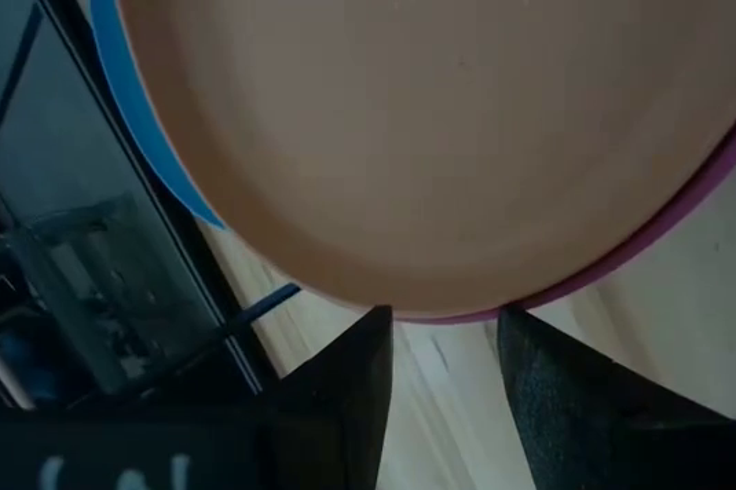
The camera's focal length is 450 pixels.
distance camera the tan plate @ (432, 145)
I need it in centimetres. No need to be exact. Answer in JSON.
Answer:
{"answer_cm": 15}
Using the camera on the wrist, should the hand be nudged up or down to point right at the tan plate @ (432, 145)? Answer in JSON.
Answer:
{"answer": "up"}
